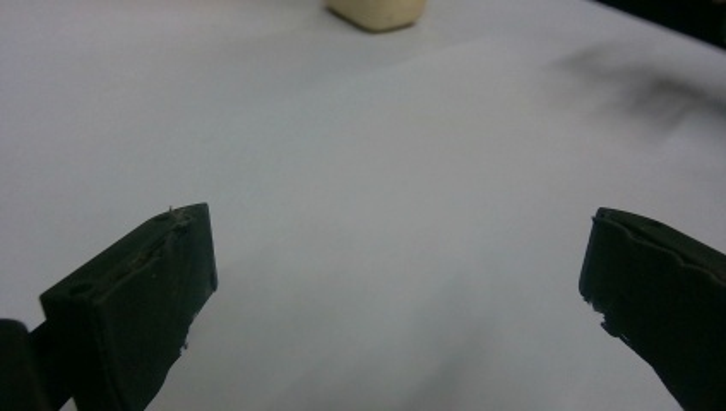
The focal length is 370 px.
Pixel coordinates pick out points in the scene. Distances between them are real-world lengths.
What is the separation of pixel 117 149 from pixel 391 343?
164 millimetres

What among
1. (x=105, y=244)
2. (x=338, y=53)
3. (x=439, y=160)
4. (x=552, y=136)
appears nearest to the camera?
(x=105, y=244)

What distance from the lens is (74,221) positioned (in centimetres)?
15.5

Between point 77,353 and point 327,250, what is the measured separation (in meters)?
0.11

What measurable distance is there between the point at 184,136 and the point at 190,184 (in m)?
0.04

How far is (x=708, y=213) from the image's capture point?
0.23 m

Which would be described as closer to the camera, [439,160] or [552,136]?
[439,160]

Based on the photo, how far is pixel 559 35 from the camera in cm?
42.3

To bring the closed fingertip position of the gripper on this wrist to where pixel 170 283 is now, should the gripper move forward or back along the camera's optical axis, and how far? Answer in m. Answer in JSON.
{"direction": "back", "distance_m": 0.042}

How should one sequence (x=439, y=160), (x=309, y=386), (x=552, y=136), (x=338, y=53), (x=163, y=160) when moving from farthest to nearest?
(x=338, y=53), (x=552, y=136), (x=439, y=160), (x=163, y=160), (x=309, y=386)

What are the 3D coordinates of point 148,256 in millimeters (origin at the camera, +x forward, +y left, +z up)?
(66, 39, -9)

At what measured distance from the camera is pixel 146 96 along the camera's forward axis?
221 millimetres

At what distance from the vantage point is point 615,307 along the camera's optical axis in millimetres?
78

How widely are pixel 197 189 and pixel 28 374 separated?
0.14 meters

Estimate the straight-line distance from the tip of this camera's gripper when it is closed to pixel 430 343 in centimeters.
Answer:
5.8

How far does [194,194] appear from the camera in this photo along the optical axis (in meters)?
0.18

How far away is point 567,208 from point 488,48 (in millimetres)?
213

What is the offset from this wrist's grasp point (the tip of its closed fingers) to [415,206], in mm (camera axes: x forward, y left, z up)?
(81, -18, 7)

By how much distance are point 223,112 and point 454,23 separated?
0.937 ft

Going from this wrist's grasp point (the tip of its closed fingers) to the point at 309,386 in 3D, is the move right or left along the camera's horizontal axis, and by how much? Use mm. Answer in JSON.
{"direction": "left", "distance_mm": 28}

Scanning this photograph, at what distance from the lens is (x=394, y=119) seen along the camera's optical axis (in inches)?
9.77

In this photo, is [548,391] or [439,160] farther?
[439,160]

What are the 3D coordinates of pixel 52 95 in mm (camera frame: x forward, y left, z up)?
(208, 175, 63)

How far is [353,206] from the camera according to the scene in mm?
187

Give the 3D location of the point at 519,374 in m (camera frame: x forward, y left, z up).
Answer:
(0.142, -0.060, -0.064)

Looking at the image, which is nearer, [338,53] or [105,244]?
[105,244]

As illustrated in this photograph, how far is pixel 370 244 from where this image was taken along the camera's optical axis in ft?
0.57
